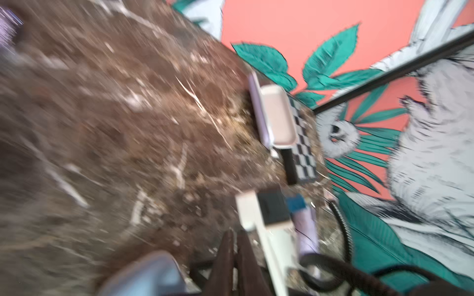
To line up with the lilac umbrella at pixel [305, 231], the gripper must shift right.
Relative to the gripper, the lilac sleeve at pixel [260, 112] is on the right.
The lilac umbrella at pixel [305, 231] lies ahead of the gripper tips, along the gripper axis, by 20.2 cm.
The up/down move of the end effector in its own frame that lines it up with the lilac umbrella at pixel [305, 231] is 26.4 cm down.
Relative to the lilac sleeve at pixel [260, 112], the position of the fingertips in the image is lower.
